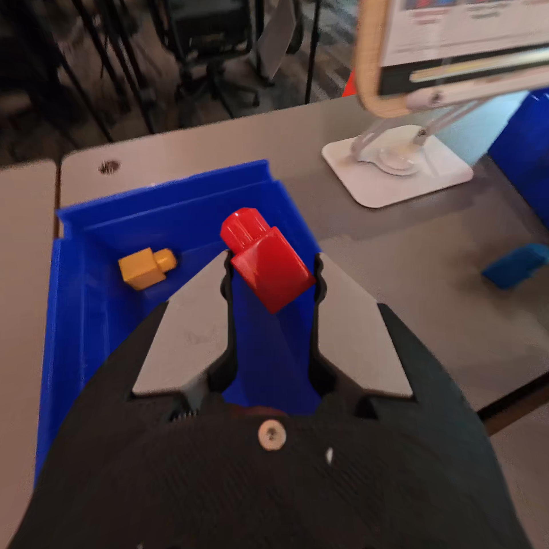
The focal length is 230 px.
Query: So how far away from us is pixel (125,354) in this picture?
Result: 7.1 cm
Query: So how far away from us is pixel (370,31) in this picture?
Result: 19.3 cm
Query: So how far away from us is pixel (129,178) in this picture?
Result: 38.2 cm
